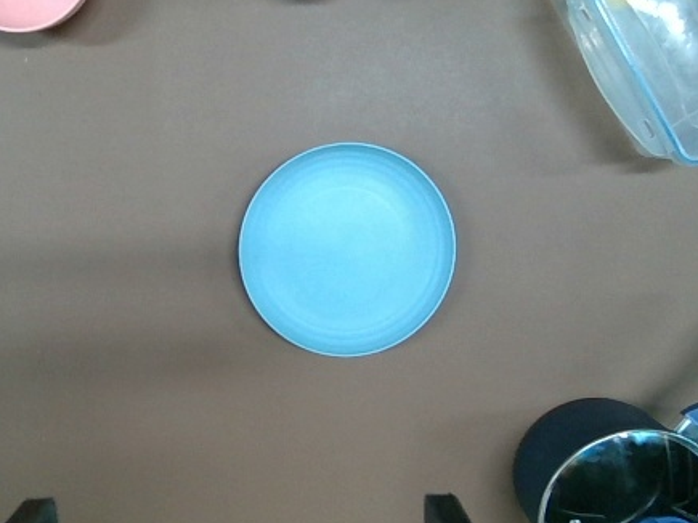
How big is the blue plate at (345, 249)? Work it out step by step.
Physical size ≈ 20.2 cm
Edges: (238, 250), (456, 250)
Size in the image = 456 - 238 = 218 px
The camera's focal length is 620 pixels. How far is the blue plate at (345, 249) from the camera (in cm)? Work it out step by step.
Depth = focal length * physical size / size in the image = 620 * 20.2 / 218 = 57.4 cm
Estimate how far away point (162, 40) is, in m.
0.557
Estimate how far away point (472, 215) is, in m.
0.582
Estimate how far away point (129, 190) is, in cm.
58.3
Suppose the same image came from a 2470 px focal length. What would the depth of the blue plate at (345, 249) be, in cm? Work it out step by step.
Depth = focal length * physical size / size in the image = 2470 * 20.2 / 218 = 228.9 cm
